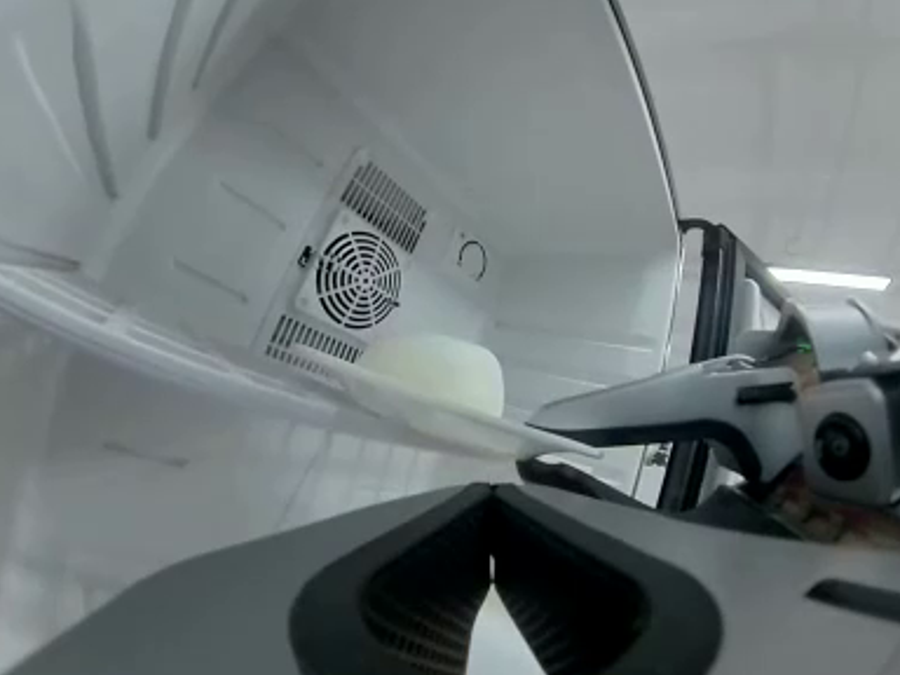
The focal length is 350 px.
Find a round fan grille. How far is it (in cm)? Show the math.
Location: (357, 268)
Opposite edges: (358, 233), (358, 329)
Size in the image = 329 − 233 = 96 px
Physical size ≈ 8.1 cm
Distance from the camera = focal length × physical size ÷ size in the image = 350 × 8.1 ÷ 96 = 29.5 cm
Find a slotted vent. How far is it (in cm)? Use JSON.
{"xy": [371, 193], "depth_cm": 29.1}
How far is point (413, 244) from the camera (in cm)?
33.3
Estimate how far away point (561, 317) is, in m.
0.364
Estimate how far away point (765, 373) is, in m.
0.112
